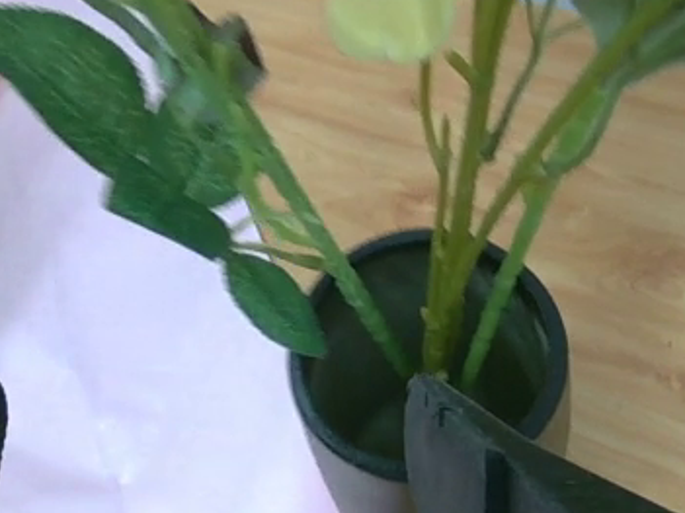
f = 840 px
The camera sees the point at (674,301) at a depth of 44 cm.
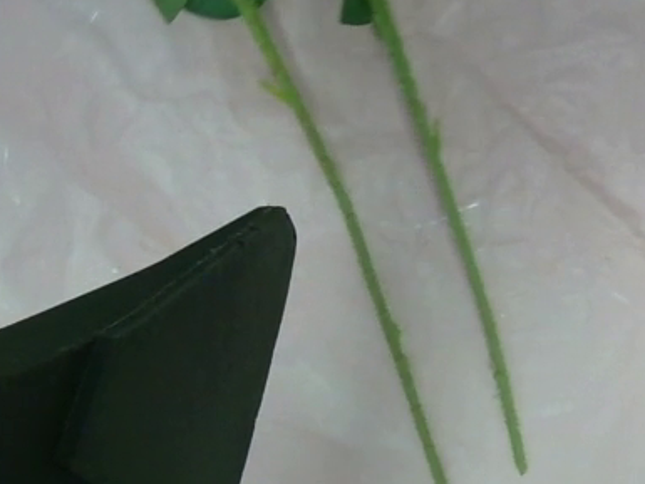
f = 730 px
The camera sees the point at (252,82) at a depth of 29 cm.
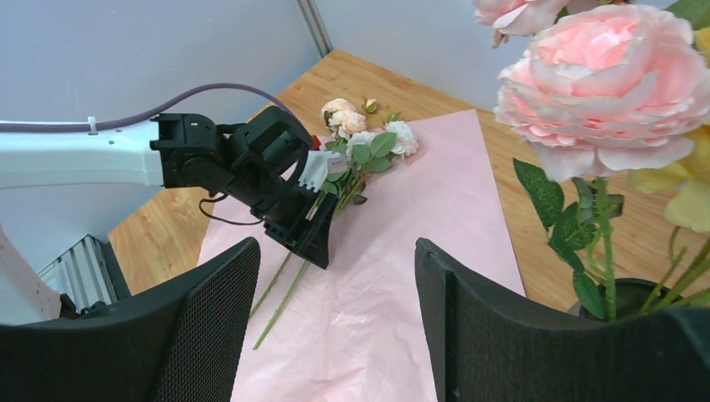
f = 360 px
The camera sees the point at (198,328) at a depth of 9 cm.
